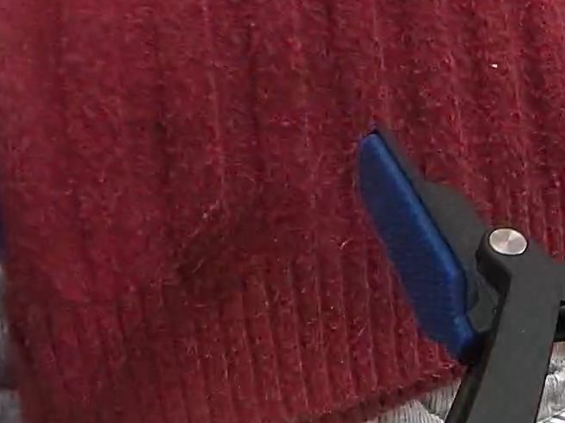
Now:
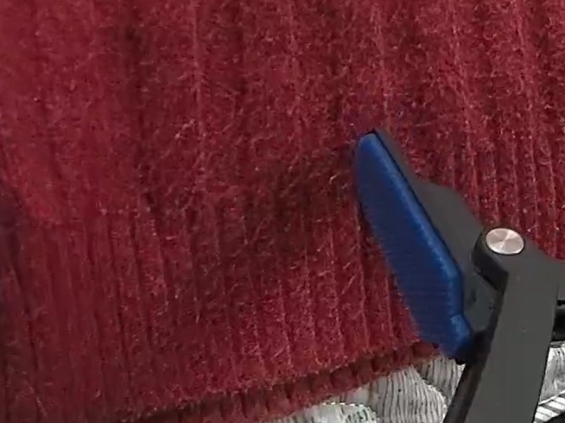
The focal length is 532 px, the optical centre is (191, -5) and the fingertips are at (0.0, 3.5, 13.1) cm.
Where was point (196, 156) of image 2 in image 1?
[222, 232]
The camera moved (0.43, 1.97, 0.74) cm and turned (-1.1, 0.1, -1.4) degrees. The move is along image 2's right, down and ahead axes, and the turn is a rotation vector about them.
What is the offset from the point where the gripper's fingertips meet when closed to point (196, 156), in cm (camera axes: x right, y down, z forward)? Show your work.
In image 1: (222, 232)
Lens distortion: too large to triangulate
Estimated depth ~ 11.0 cm
Right of the camera ~ 0.1 cm
Down from the camera ~ 3.5 cm
Offset = (right, down, depth) - fingertips = (0.1, 3.5, 11.0) - (0.0, 3.5, 13.1) = (0.1, 0.0, -2.1) cm
Would closing now pinch that exact spot? yes
